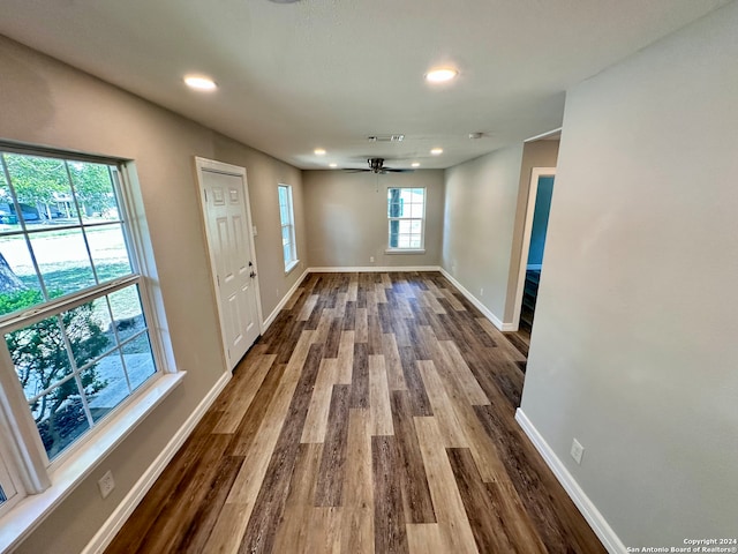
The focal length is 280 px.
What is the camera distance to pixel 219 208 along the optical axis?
264 centimetres

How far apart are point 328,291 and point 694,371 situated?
4.80 m

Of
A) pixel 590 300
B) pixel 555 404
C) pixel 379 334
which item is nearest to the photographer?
pixel 590 300

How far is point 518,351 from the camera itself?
3.23 meters

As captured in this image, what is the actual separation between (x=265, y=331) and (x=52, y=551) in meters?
2.63

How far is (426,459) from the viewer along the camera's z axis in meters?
1.90

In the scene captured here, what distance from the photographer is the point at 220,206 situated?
105 inches

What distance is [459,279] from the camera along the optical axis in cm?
536

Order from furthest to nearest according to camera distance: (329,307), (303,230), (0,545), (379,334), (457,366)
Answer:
(303,230), (329,307), (379,334), (457,366), (0,545)

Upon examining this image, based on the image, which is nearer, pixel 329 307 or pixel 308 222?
pixel 329 307

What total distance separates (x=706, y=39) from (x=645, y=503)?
1822 mm

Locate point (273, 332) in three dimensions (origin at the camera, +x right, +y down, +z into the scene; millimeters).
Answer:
(-1278, 751, 3766)

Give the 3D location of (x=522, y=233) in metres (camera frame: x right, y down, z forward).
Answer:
(1.84, -0.52, 3.35)

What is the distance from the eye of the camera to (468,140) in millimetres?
3045

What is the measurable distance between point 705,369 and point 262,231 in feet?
13.0

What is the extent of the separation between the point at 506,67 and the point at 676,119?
2.29ft

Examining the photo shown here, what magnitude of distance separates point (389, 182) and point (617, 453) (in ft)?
18.7

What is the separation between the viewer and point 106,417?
1.55m

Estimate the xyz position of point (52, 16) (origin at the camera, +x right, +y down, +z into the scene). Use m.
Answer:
(-1.04, -0.86, 0.92)

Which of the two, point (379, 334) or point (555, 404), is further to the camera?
point (379, 334)

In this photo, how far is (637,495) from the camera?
4.12 ft

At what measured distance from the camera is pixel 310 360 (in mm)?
3096

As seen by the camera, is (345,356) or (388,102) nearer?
(388,102)
